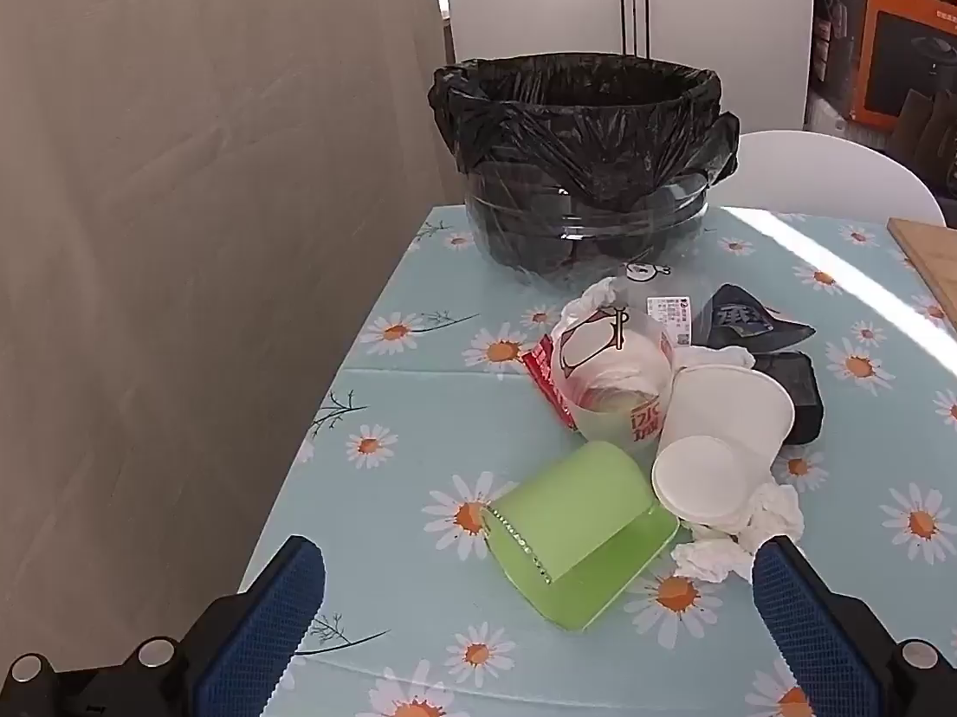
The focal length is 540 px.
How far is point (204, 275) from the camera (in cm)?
50.7
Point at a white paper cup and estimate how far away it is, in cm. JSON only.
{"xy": [732, 404], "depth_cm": 29.3}
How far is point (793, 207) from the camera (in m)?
0.640
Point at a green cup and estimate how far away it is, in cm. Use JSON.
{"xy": [582, 526], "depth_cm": 27.0}
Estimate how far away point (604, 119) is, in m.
0.342
